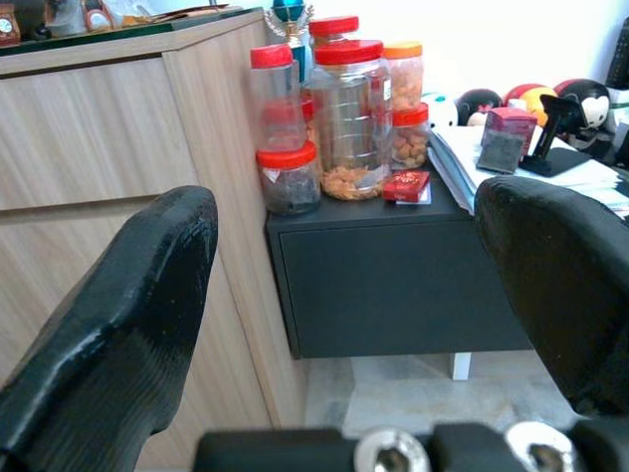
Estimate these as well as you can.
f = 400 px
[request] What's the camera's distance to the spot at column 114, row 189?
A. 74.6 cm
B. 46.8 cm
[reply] B. 46.8 cm
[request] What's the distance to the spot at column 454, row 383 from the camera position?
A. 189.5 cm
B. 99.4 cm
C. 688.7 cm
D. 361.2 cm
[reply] B. 99.4 cm
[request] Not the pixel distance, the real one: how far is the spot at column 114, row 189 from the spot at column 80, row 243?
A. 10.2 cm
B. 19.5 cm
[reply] A. 10.2 cm
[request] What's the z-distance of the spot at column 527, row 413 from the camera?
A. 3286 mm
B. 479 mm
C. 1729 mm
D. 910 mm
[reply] D. 910 mm
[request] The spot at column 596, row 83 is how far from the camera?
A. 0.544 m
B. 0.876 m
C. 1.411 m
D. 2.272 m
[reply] B. 0.876 m
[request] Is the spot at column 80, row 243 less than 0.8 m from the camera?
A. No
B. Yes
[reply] B. Yes
